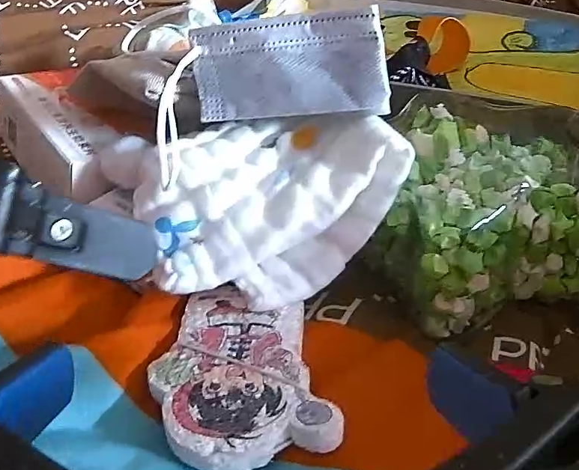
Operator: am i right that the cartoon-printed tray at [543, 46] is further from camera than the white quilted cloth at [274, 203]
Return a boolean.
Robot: true
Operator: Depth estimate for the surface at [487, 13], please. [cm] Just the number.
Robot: 53.4
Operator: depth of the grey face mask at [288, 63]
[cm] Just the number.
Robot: 24.0
